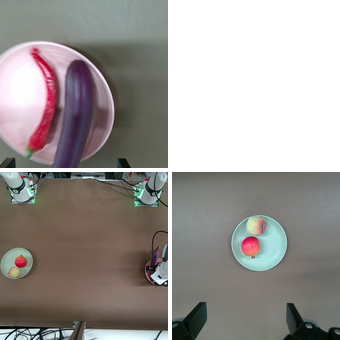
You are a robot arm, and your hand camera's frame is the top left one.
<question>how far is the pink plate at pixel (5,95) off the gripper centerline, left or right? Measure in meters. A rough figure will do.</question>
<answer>My estimate is 0.11 m left.</answer>
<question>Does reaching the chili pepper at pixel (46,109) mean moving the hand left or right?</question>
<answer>I'd say left.</answer>
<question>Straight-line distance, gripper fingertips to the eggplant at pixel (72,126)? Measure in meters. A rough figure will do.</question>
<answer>The gap is 0.06 m.</answer>
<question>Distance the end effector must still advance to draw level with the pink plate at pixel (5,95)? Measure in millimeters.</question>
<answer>The pink plate at pixel (5,95) is 120 mm ahead.</answer>
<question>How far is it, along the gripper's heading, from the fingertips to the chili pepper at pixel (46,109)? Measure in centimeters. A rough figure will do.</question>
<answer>11 cm from the fingertips.</answer>
